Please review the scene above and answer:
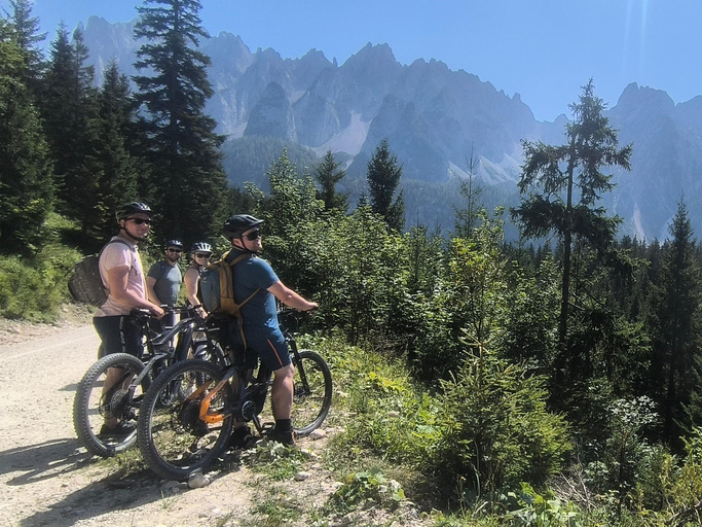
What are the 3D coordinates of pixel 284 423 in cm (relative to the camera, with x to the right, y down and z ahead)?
(-61, 146, 390)

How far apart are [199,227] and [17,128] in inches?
439

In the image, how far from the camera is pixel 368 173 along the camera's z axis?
34404 millimetres

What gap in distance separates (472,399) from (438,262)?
41.2 feet

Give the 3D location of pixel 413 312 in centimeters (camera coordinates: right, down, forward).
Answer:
(160, 126, 1107)

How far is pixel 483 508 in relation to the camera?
10.2 feet

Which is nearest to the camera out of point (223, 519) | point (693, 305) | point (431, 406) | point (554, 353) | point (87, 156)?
point (223, 519)

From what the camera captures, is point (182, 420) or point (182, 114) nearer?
point (182, 420)

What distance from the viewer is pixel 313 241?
1092 cm

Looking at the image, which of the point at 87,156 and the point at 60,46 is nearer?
the point at 87,156

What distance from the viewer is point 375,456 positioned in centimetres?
393

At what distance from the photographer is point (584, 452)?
9.45 meters

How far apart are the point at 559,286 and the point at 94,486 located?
687 inches

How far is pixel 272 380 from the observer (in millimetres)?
4119

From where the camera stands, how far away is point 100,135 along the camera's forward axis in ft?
73.8

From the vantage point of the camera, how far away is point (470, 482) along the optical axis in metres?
3.45

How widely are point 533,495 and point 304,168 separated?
53.4ft

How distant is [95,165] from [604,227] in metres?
22.7

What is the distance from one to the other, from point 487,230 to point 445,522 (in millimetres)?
9458

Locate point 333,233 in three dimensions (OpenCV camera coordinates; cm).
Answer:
(-47, -80, 1135)

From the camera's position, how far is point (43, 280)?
1370 centimetres

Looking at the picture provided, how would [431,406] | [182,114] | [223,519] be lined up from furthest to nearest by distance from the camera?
[182,114] > [431,406] > [223,519]

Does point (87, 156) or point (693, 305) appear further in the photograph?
point (693, 305)
